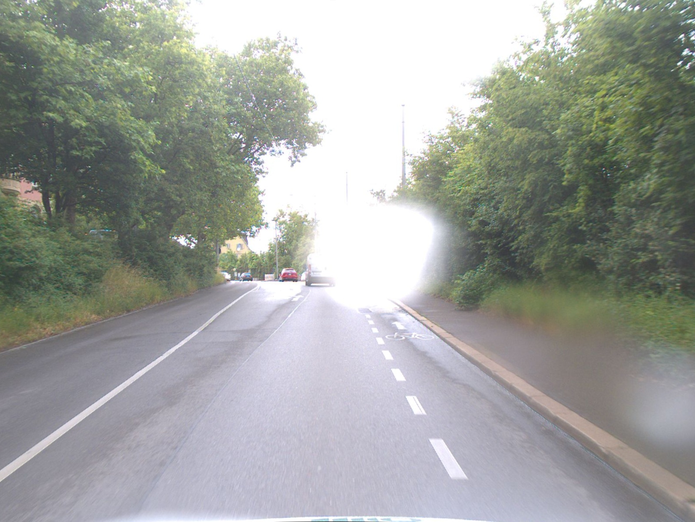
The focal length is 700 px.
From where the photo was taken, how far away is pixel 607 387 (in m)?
7.83

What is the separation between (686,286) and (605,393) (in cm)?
330

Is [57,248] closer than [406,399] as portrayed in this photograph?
No

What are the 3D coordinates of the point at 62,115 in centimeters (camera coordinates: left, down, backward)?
(876, -426, -2133)

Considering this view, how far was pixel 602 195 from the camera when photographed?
12.6 meters

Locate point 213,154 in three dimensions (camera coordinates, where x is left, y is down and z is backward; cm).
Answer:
(618, -470, -3231)

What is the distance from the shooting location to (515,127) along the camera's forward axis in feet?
48.8

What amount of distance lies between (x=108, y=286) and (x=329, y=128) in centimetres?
2317

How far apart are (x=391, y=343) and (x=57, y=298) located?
30.7ft

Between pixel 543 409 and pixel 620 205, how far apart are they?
6008mm

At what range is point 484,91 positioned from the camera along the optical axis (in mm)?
16154

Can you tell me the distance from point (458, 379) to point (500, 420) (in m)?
2.43

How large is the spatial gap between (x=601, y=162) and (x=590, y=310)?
2.33 m

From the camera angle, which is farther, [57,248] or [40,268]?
[57,248]

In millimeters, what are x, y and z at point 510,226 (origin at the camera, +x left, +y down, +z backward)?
(-4029, -812, -17430)

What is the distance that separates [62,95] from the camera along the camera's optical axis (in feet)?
72.7

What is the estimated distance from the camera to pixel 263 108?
39704 millimetres

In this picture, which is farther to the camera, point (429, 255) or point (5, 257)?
point (429, 255)

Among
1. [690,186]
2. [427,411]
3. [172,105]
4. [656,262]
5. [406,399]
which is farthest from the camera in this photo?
[172,105]

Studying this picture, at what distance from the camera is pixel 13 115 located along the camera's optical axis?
22074 mm

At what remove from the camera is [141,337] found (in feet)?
49.7

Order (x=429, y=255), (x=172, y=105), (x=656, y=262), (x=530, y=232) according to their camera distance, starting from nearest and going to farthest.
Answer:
(x=656, y=262)
(x=530, y=232)
(x=172, y=105)
(x=429, y=255)

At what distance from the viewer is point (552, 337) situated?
1257 centimetres
